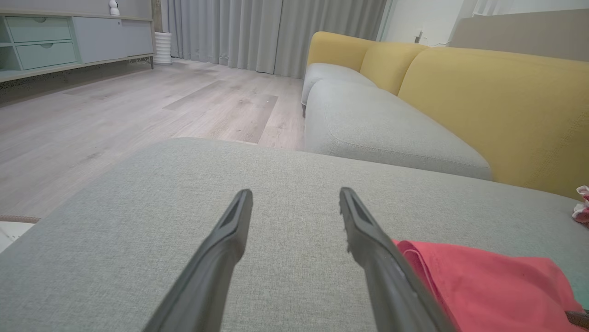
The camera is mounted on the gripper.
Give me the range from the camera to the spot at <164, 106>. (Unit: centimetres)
159.5 centimetres.
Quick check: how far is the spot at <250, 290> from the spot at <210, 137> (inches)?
48.7 inches.
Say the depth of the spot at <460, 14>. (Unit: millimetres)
1497 millimetres.
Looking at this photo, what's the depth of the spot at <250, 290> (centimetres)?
19.6 centimetres.
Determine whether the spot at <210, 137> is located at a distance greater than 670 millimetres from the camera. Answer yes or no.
Yes.
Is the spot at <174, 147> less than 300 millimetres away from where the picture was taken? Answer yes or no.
No.
